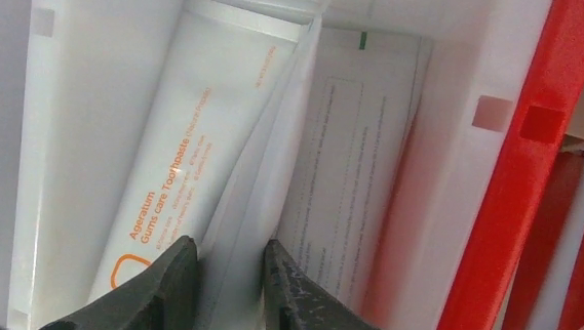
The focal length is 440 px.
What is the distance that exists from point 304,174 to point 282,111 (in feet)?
0.088

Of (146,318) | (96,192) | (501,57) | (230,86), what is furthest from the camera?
(230,86)

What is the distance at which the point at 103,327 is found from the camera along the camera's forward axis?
0.069 m

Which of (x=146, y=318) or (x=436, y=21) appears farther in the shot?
(x=436, y=21)

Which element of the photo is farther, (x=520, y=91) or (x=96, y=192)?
(x=96, y=192)

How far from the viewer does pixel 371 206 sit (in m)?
0.151

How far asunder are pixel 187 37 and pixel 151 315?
12.2cm

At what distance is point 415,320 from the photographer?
0.109m

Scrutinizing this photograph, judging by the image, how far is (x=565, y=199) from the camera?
0.519 ft

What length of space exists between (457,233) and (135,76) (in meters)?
0.114

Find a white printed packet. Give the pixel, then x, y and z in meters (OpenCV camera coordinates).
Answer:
(350,158), at (0.020, -0.002, 0.157)

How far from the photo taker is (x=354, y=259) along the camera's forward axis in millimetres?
145

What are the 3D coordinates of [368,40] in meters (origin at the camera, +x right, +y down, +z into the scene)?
(0.028, -0.046, 0.170)

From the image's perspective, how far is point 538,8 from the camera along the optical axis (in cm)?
9.5

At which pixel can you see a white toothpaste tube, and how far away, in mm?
(198, 138), 159 mm

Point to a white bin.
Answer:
(53, 148)

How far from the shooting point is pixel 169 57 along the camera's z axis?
0.169 metres

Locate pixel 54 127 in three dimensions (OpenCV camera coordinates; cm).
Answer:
(-6.7, -1.1, 11.9)

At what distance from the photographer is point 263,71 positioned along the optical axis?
0.169m
